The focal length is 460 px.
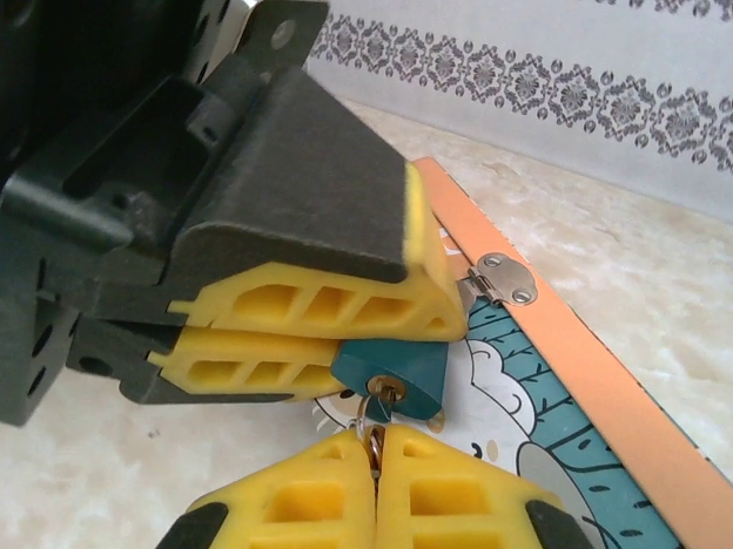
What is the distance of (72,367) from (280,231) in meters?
0.056

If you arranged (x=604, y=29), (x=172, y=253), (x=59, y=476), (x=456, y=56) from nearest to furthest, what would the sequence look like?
1. (x=172, y=253)
2. (x=59, y=476)
3. (x=604, y=29)
4. (x=456, y=56)

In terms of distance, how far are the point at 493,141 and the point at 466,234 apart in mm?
534

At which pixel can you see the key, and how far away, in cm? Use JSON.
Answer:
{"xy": [381, 401], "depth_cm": 9.9}

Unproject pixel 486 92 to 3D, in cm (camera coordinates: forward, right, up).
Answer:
(61.2, 16.0, 24.2)

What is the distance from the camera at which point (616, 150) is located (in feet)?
1.790

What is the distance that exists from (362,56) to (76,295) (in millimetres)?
725

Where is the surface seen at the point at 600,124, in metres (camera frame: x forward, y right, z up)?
(0.544, 0.278, 0.177)

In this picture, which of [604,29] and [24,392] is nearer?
[24,392]

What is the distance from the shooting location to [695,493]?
0.298 feet

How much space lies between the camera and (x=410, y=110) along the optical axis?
69.6 centimetres

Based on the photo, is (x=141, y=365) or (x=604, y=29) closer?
(x=141, y=365)

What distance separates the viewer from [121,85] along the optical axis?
70 mm

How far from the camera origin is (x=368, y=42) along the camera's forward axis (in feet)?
2.270

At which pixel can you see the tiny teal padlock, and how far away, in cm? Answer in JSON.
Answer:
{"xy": [407, 368], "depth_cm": 9.6}

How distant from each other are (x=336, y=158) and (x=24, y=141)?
48 mm

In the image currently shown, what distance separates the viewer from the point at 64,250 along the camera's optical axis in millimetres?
61

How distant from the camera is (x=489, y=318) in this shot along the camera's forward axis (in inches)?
4.98

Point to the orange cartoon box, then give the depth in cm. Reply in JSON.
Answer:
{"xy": [604, 381], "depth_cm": 10.7}

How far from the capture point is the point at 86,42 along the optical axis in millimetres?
63
